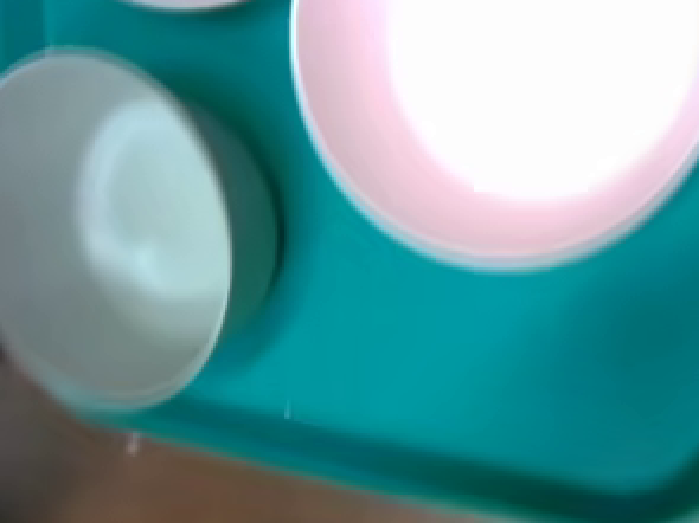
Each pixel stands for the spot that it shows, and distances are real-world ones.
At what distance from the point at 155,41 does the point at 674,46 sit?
0.642 ft

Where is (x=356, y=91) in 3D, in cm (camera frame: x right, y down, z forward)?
(0.3, -5.0, 23.4)

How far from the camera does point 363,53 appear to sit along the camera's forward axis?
0.769 ft

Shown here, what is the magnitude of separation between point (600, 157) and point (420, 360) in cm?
10.1

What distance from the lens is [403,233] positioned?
21.9 cm

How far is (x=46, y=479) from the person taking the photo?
38.5 centimetres

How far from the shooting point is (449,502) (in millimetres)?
266

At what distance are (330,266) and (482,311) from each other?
61 millimetres

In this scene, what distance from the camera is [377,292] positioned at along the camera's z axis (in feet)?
0.928

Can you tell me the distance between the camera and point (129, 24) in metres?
0.316

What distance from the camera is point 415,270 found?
10.80 inches

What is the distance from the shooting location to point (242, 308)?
27.5cm

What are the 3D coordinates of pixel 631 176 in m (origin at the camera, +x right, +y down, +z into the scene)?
(0.077, -0.023, 0.203)

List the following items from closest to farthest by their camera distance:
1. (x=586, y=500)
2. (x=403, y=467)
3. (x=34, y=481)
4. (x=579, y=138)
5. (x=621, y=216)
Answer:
(x=621, y=216), (x=579, y=138), (x=586, y=500), (x=403, y=467), (x=34, y=481)

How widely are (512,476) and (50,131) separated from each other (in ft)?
0.703

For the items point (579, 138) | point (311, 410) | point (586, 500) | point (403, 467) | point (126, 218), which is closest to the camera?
point (579, 138)

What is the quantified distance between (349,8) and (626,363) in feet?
0.461

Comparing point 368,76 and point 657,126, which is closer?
point 657,126

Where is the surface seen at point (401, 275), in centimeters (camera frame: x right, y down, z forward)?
(2.0, 0.5, 27.7)

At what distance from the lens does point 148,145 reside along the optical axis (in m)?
0.313

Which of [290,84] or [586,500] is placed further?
[290,84]

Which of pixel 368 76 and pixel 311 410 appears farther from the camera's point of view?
pixel 311 410

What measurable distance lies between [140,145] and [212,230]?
0.140 ft
